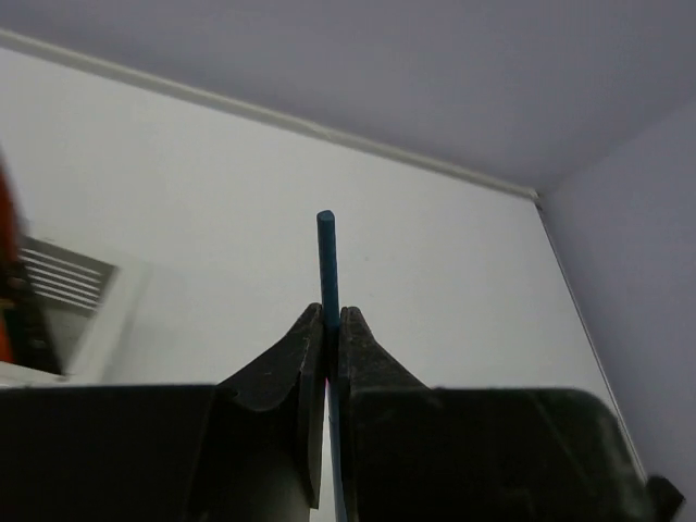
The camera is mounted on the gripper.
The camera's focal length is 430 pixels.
A straight line from the surface at (x=28, y=364) to the surface at (x=647, y=343) would be 84.8 centimeters long.
In terms of distance to the camera, between the surface at (x=647, y=343) and the surface at (x=28, y=364) the larger belongs to the surface at (x=647, y=343).
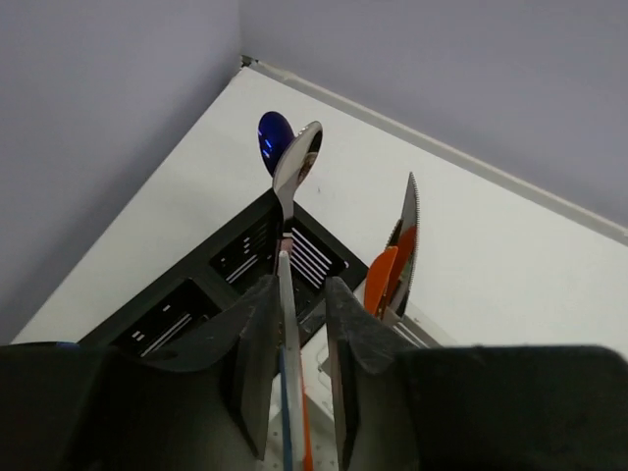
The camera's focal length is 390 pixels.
A straight line from the surface at (x=8, y=316) to the surface at (x=420, y=62) would be 53.3 centimeters long.
In terms of distance to the camera, between the surface at (x=417, y=25) and the surface at (x=8, y=316) the larger belongs to the surface at (x=417, y=25).
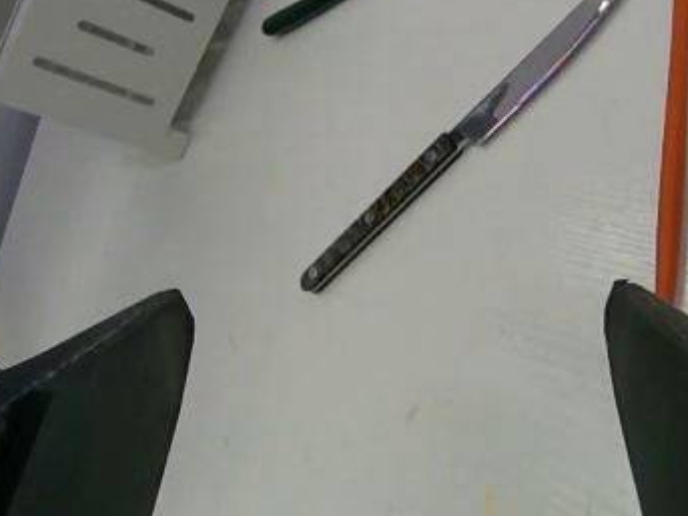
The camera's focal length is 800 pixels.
A straight line from the surface at (x=181, y=171) to the surface at (x=670, y=384) would be 48.0 centimeters long.
In terms of distance to the camera, between the surface at (x=460, y=145) and the surface at (x=181, y=171) the larger belongs to the surface at (x=181, y=171).
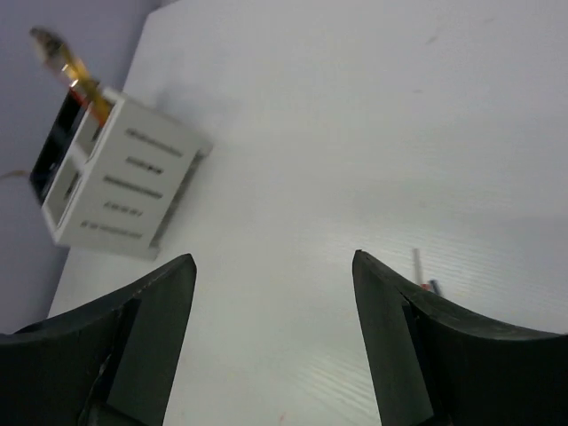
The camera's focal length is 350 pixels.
A straight line from the surface at (x=508, y=259) to the surface at (x=287, y=262) would be 18.8 centimeters long.
In terms of distance to the camera, between the surface at (x=19, y=53) and the surface at (x=534, y=318) the larger belongs to the surface at (x=19, y=53).
